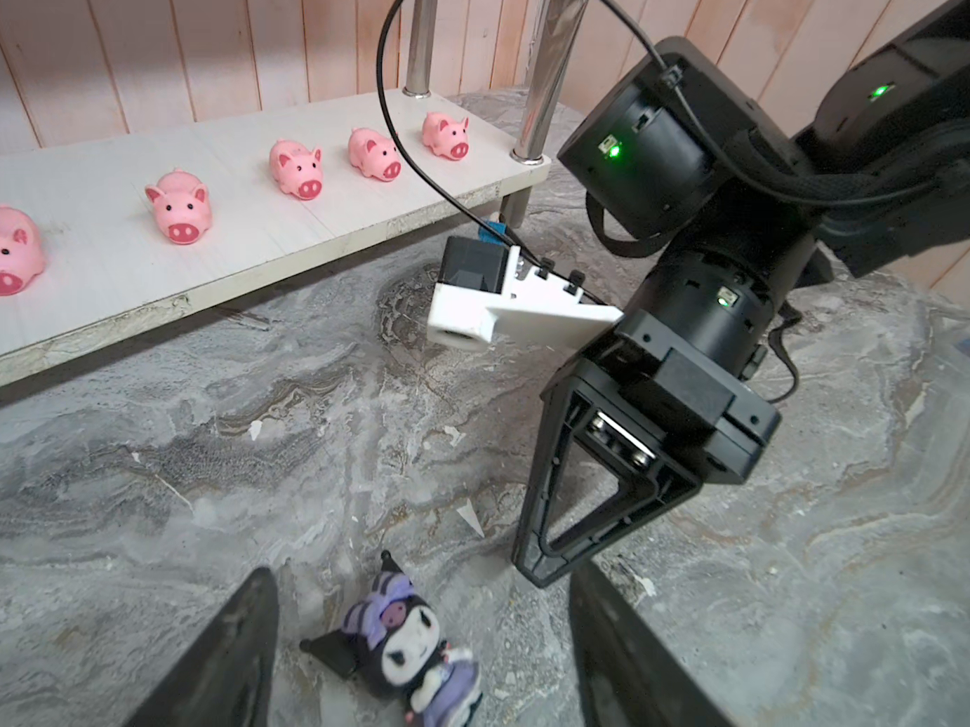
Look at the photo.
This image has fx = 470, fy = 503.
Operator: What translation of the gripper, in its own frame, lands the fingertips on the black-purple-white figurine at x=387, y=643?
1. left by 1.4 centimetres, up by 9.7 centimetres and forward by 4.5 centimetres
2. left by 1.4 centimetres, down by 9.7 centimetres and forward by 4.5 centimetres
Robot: 2
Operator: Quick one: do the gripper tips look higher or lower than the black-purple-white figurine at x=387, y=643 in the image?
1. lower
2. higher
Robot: 2
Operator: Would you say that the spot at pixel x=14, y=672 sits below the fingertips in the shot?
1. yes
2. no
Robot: 1
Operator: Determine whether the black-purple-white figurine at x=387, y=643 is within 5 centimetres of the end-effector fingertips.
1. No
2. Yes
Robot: 1
